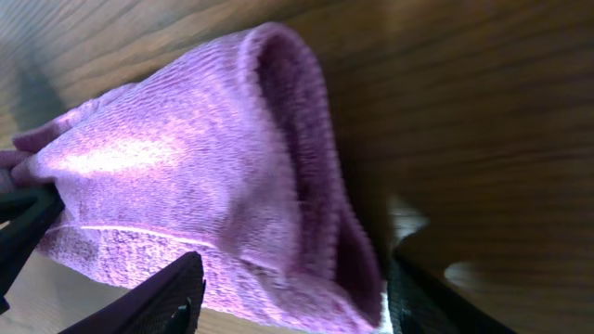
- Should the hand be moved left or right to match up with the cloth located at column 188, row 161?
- left
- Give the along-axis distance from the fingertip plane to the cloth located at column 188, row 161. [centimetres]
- approximately 4.0 centimetres
